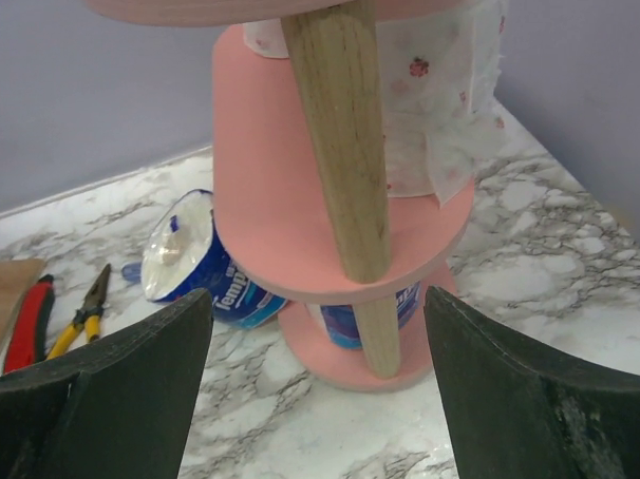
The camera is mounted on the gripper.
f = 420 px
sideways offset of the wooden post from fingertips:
Right 0.6 cm.
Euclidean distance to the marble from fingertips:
37.5 cm.
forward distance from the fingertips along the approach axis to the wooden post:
4.3 cm.
